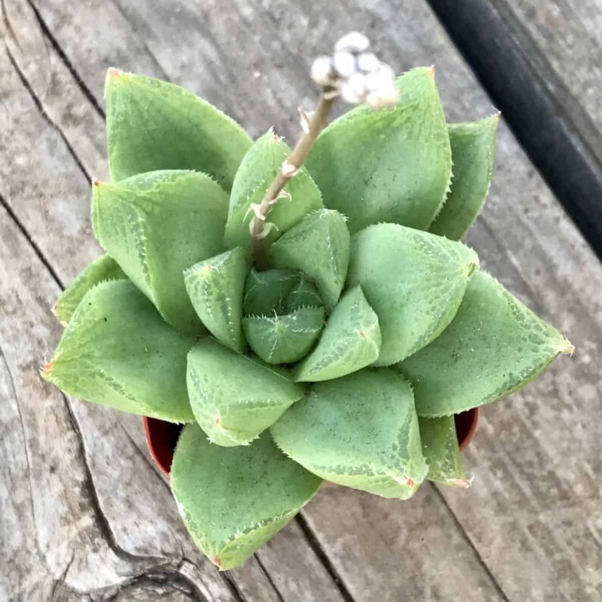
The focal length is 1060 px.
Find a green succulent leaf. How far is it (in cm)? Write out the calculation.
Position in the image: (482, 351)
Edge pixels: (415, 396), (538, 316)
Apparent span = √((538 − 415)² + (396 − 316)²) = 147 px
Actual span ≈ 2.5 cm
Distance = focal length × actual span ÷ apparent span = 1060 × 2.5 ÷ 147 = 18.0 cm
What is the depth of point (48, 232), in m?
0.268
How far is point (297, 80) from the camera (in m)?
0.265
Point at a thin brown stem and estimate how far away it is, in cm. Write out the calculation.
Position in the image: (288, 174)
Edge pixels: (256, 266), (327, 93)
Apparent span = √((327 − 256)² + (266 − 93)²) = 187 px
Actual span ≈ 2.5 cm
Distance = focal length × actual span ÷ apparent span = 1060 × 2.5 ÷ 187 = 14.2 cm
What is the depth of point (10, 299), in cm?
26.6
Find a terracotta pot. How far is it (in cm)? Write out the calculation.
Position in the image: (171, 434)
Edge pixels: (147, 441), (476, 424)
Apparent span = √((476 − 147)² + (441 − 424)²) = 329 px
Actual span ≈ 7.2 cm
Distance = focal length × actual span ÷ apparent span = 1060 × 7.2 ÷ 329 = 23.2 cm
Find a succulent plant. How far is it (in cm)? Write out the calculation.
Position in the image: (294, 297)
Edge pixels: (175, 496), (431, 69)
Apparent span = √((431 − 175)² + (496 − 69)²) = 498 px
Actual span ≈ 8.5 cm
Distance = focal length × actual span ÷ apparent span = 1060 × 8.5 ÷ 498 = 18.1 cm
